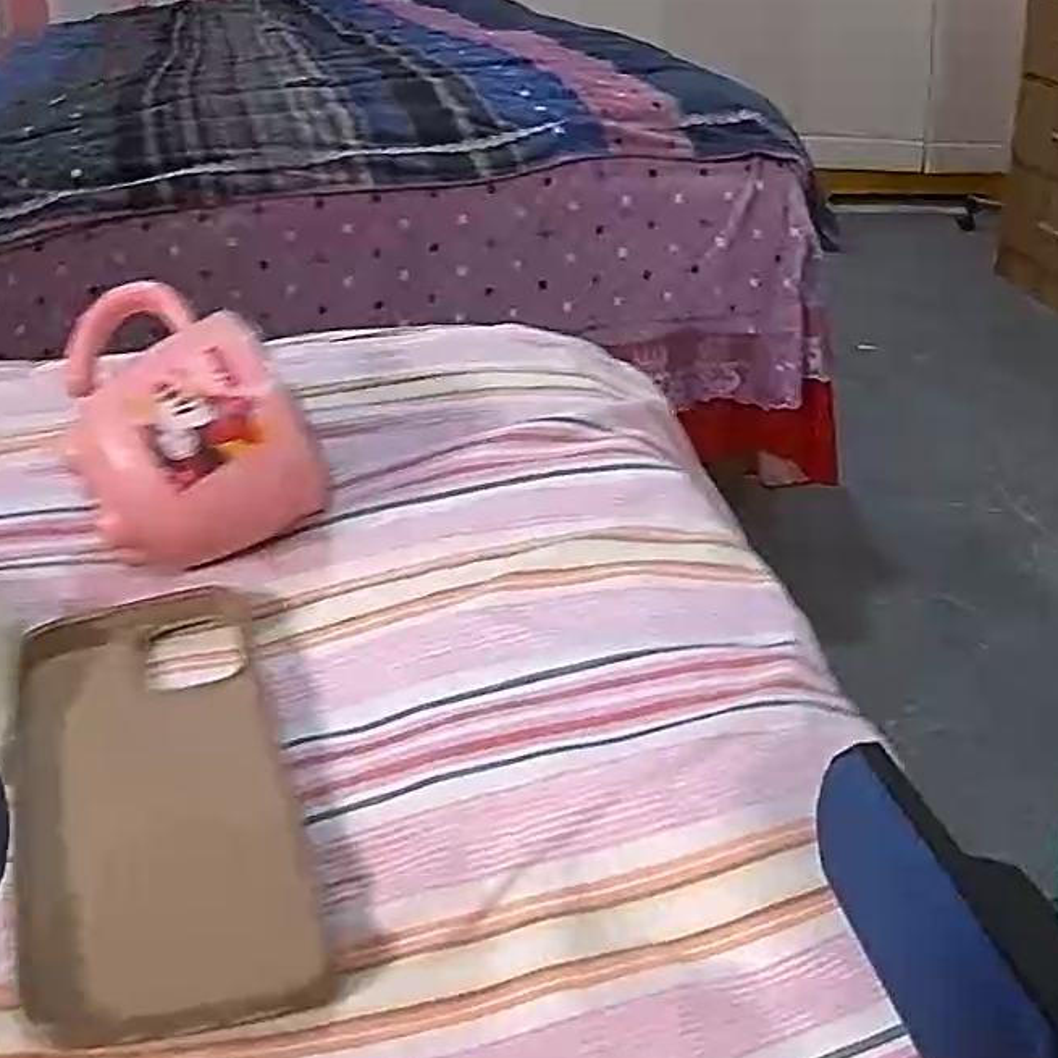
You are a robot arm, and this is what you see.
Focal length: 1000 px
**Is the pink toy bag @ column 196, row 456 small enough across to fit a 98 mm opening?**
yes

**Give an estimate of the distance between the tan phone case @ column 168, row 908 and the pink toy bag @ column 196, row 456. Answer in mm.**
About 140 mm.

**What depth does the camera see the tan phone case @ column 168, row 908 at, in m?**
Depth: 0.219 m.

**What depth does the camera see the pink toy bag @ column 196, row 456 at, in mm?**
Roughly 306 mm.

